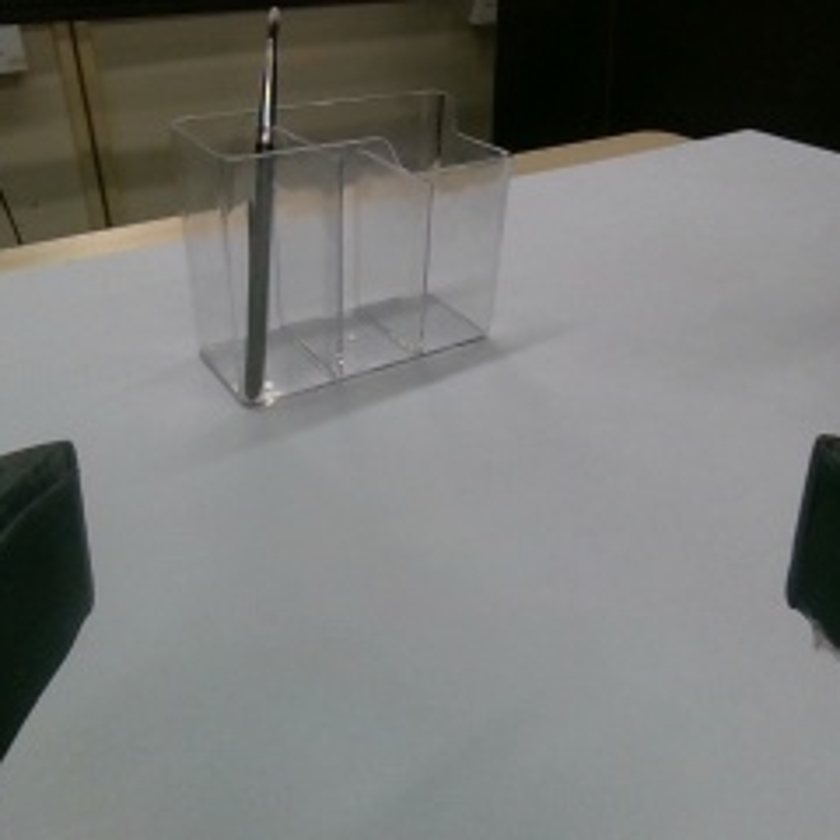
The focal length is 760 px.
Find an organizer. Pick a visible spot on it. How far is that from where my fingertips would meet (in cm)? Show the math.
Where the fingertips would meet: at (430, 470), depth ≈ 11.4 cm
Organizer: at (365, 204), depth ≈ 28.5 cm
Ahead = object depth - fingertip depth = 28.5 - 11.4 = 17.1 cm
Right of the fingertips ≈ -1.0 cm
Down from the fingertips ≈ -8.8 cm
Straight-line distance = √(ahead² + right² + down²) = √(17.1² + (-1.0)² + (-8.8)²) = 19.3 cm
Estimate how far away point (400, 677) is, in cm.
20.6
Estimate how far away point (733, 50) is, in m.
1.25
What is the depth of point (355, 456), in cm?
28.6
